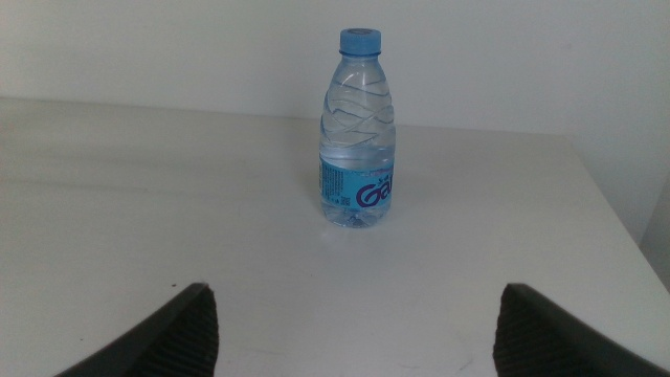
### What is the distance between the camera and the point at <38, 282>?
The depth is 0.359 m.

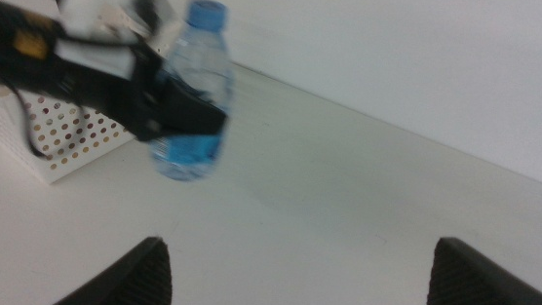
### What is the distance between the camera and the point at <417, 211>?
The depth is 0.539 m.

